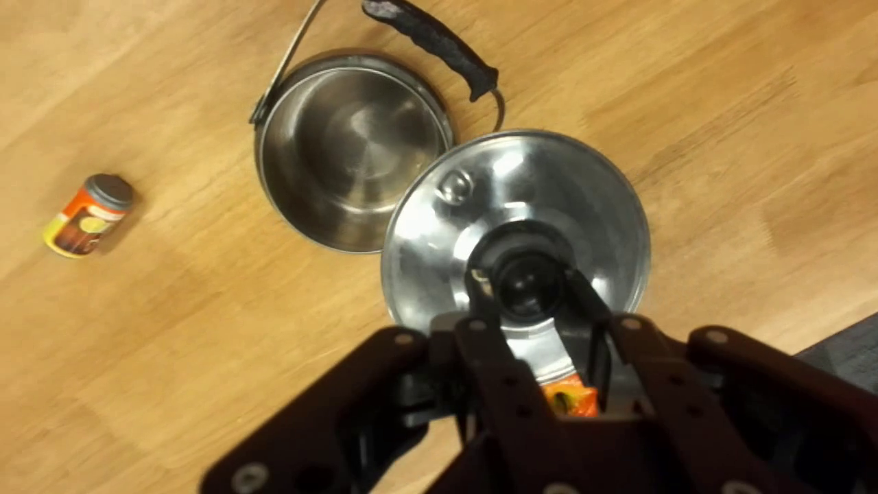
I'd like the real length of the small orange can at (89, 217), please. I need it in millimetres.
61

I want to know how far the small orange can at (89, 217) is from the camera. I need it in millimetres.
312

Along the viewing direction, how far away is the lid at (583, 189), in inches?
7

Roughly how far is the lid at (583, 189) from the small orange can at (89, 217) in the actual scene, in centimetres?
30

